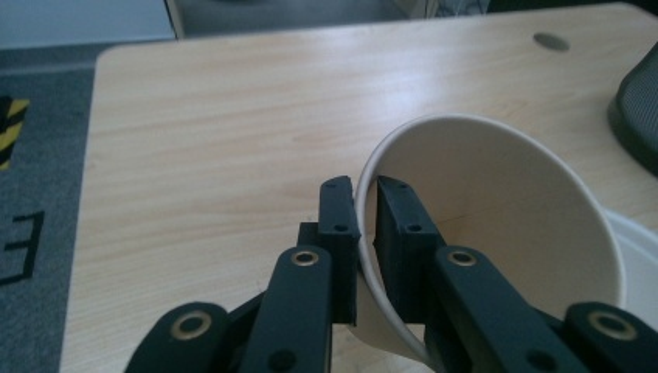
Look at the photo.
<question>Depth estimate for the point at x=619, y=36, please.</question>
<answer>48.1 cm</answer>
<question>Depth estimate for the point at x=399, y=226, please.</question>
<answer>8.0 cm</answer>
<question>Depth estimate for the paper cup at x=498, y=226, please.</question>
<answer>16.4 cm</answer>
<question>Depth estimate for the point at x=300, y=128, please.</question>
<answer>29.9 cm</answer>
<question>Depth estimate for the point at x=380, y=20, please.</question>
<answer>170.9 cm</answer>
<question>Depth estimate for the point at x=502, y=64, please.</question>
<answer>40.2 cm</answer>
